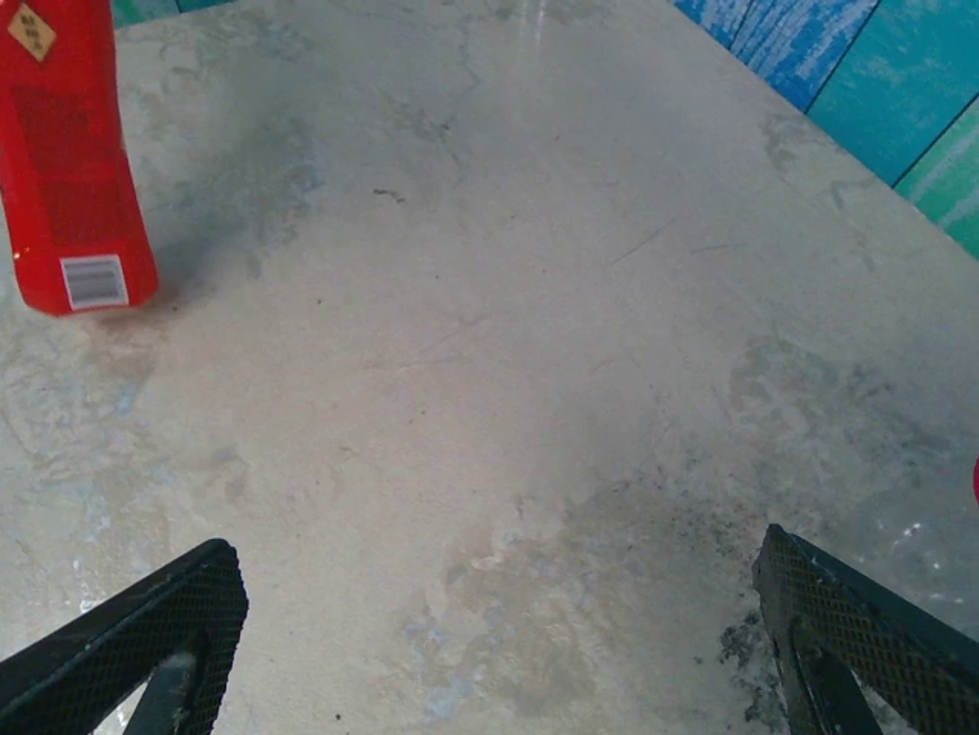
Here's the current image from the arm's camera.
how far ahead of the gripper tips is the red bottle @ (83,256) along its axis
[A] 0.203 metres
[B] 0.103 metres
A
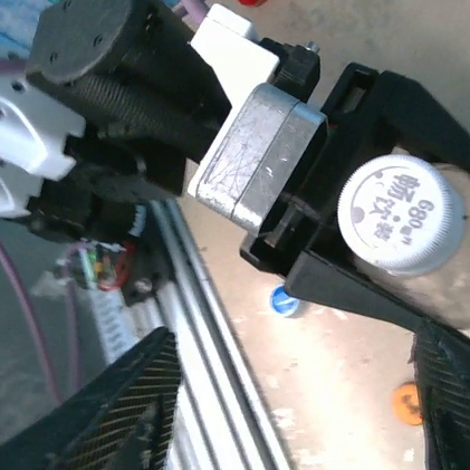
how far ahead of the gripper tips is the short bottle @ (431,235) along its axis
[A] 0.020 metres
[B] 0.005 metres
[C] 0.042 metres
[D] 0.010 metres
A
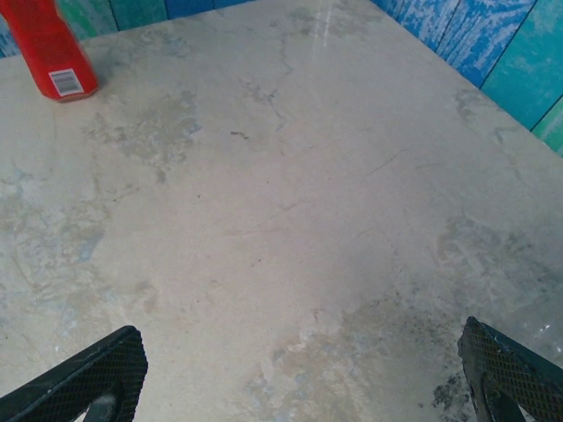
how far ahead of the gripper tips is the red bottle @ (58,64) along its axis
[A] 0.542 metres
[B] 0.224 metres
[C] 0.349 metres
C
